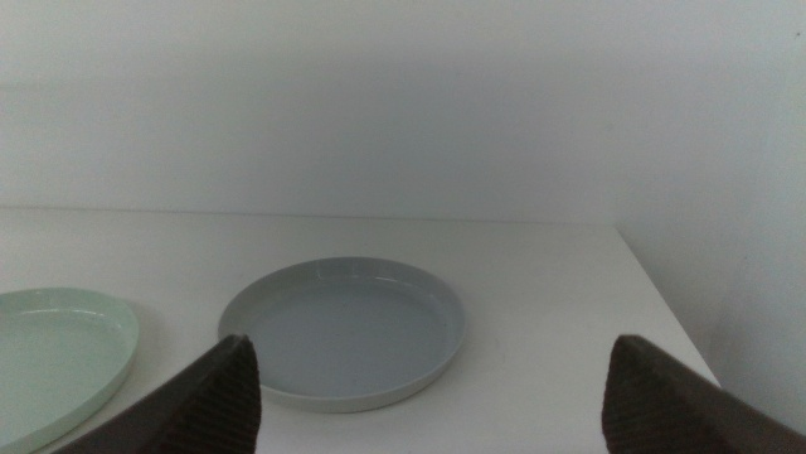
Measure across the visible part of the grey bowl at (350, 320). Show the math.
Real size ≈ 18.3 cm
Edges: (219, 334), (462, 334)
Size in pixels = 462 - 219 = 243 px
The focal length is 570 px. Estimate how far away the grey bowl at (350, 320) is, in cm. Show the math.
Depth = focal length * real size / size in pixels = 570 * 18.3 / 243 = 42.9 cm
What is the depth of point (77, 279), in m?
0.517
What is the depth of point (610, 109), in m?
0.594
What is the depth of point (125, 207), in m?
0.664
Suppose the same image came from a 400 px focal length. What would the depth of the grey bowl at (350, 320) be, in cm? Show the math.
Depth = focal length * real size / size in pixels = 400 * 18.3 / 243 = 30.1 cm
